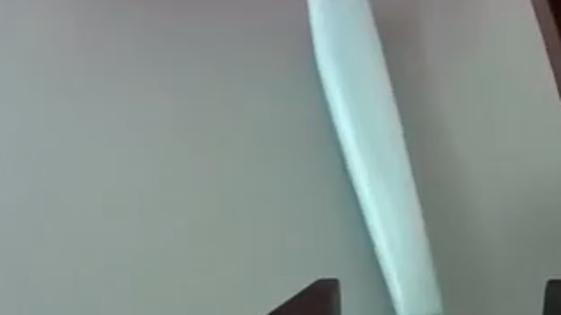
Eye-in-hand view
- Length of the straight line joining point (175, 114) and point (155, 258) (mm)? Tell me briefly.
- 42 millimeters or so.
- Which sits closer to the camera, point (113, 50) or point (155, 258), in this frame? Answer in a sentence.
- It looks like point (155, 258) is nearer.
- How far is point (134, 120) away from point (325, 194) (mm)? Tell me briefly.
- 55 millimeters
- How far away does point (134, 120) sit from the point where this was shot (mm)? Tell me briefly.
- Estimated at 164 millimeters.
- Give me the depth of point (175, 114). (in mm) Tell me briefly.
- About 165 millimeters.
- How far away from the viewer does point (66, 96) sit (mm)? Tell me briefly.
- Roughly 170 millimeters.
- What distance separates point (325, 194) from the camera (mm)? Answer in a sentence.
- Its depth is about 148 millimeters.
